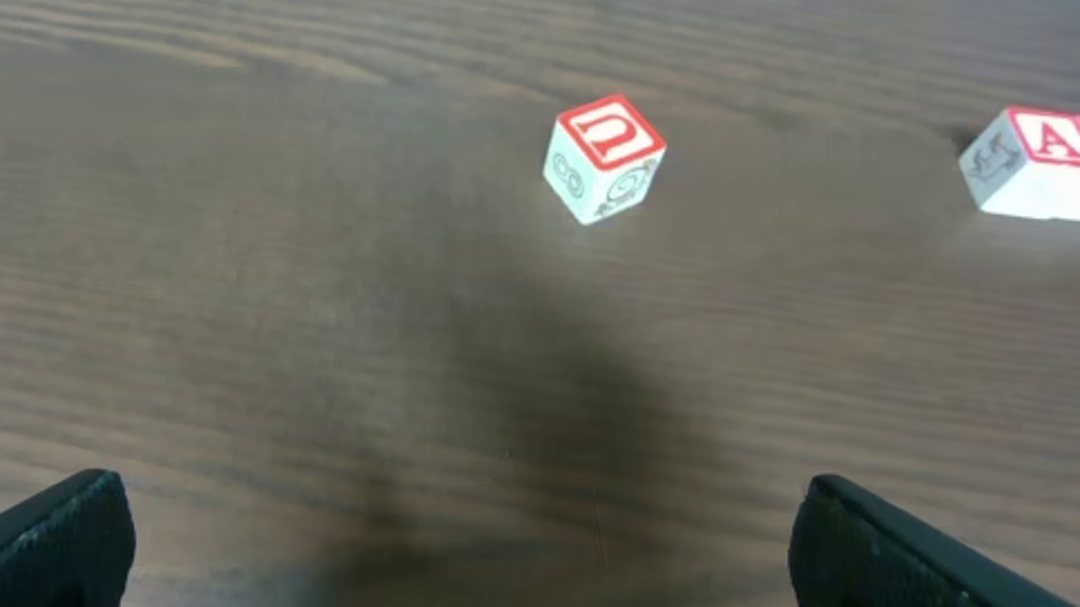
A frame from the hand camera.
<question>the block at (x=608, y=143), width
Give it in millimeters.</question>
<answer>41</answer>
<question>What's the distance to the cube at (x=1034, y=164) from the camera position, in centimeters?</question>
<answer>26.9</answer>
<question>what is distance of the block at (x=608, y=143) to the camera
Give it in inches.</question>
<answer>10.1</answer>
